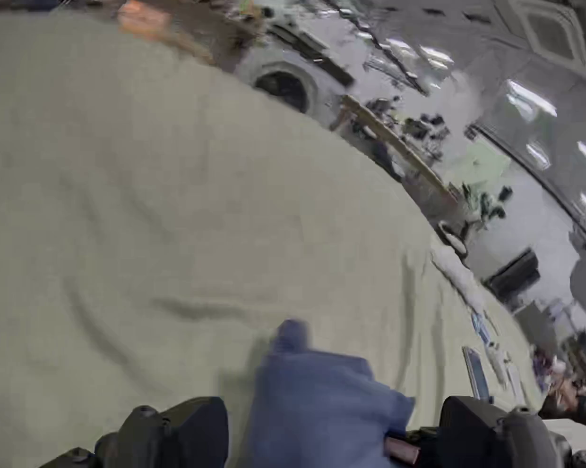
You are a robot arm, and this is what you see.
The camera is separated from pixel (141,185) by 256mm.
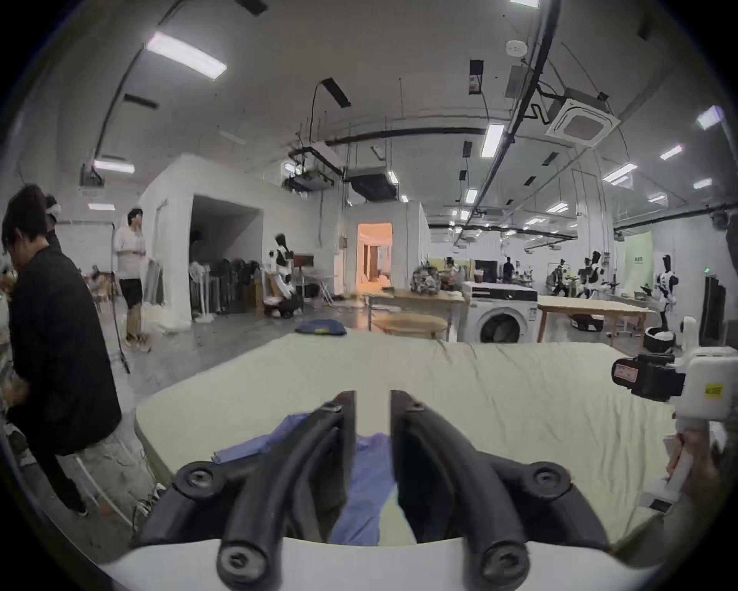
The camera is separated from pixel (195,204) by 3417mm.
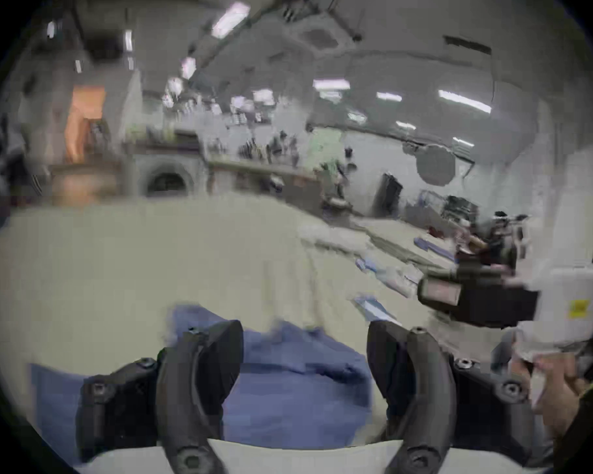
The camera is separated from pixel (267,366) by 239mm.
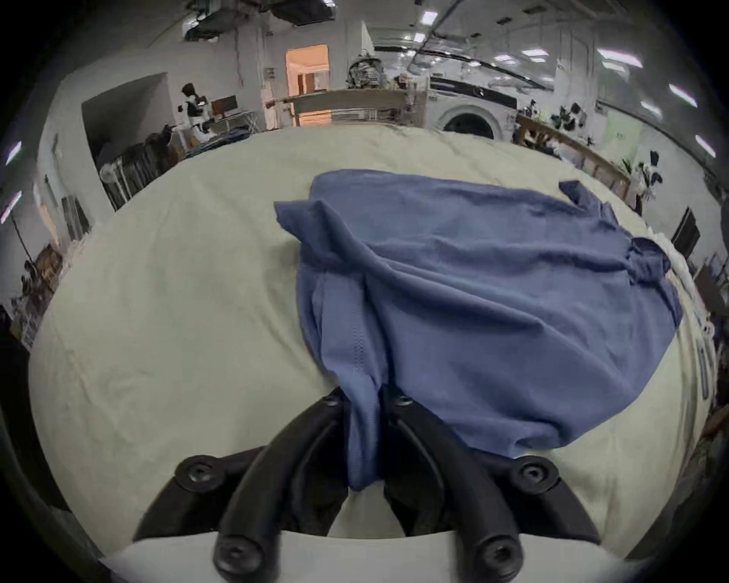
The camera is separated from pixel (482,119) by 917mm.
